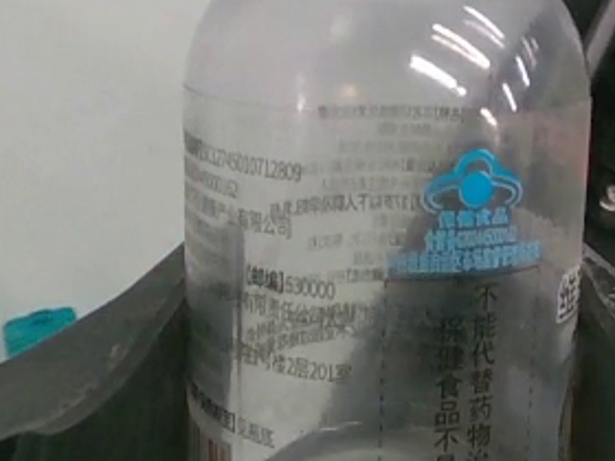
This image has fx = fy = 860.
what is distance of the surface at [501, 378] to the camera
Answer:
It's about 9.6 cm away.
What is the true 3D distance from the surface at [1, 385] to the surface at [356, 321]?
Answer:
Approximately 3.5 cm.
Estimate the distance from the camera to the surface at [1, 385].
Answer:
Looks like 8.7 cm.
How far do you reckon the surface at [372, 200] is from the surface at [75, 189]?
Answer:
Around 35.9 cm.
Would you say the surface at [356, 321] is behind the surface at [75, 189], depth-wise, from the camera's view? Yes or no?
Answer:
no
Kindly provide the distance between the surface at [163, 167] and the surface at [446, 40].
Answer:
36.2 cm
